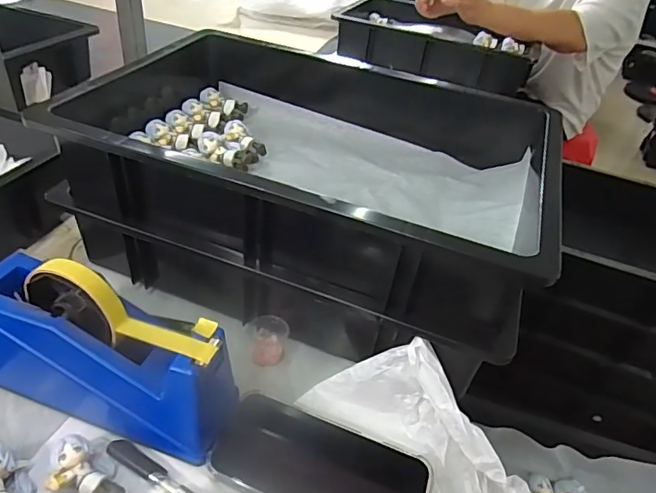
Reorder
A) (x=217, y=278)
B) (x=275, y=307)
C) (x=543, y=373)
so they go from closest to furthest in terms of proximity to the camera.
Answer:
(x=275, y=307), (x=217, y=278), (x=543, y=373)

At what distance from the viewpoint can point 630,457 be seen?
593 mm

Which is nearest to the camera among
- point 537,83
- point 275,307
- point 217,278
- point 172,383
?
point 172,383

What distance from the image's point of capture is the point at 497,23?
1.07 meters

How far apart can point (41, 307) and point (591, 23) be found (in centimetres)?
117.4

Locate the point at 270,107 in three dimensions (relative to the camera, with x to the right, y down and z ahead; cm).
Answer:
(-7.5, -17.8, 65.0)

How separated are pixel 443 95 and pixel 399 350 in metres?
0.37

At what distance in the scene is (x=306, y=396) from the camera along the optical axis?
0.44m

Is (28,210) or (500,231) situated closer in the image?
(500,231)

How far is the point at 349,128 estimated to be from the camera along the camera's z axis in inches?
24.92

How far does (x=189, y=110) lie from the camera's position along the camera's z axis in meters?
0.60

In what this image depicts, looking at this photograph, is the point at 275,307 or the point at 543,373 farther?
the point at 543,373

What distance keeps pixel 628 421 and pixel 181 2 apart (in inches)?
52.50

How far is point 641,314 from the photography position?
728mm

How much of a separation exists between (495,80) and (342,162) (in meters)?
0.61

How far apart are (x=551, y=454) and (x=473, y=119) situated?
0.42 metres

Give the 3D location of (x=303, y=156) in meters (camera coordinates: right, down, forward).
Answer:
(-0.029, -0.105, 0.590)

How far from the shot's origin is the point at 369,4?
1281 mm

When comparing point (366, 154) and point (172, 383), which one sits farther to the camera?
point (366, 154)

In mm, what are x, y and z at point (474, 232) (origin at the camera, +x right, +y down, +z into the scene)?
(139, -13, 485)

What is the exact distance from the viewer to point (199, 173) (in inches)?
15.19

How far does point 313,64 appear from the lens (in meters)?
0.66

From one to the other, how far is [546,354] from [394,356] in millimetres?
495
